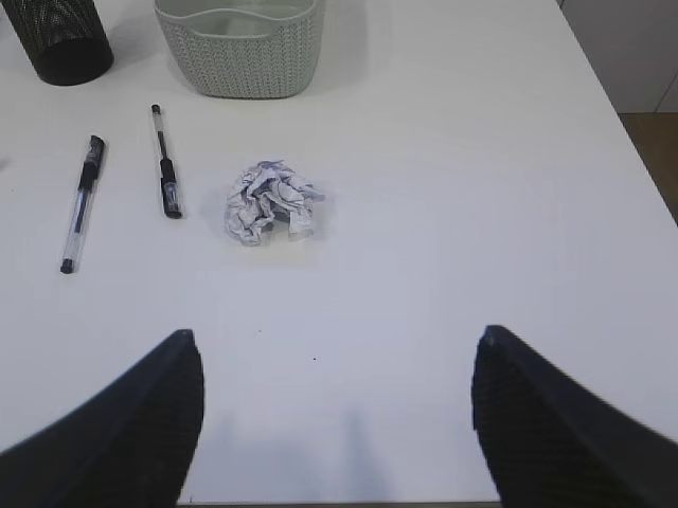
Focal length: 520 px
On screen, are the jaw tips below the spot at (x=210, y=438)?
No.

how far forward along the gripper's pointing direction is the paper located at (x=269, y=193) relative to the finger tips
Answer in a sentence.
The remaining forward travel before the fingers are even with the paper is 27.5 centimeters.

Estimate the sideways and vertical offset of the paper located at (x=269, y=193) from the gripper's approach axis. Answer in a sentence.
The alignment correction needed for the paper located at (x=269, y=193) in gripper coordinates is 4.6 centimeters to the left and 6.2 centimeters down.

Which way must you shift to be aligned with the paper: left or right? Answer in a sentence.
To reach the paper, the hand has to go left.

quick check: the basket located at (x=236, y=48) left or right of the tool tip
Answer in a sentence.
In this image, the basket located at (x=236, y=48) sits on the gripper's left.

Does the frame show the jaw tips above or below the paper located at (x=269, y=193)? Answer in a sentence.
The jaw tips appear below the paper located at (x=269, y=193) in the frame.

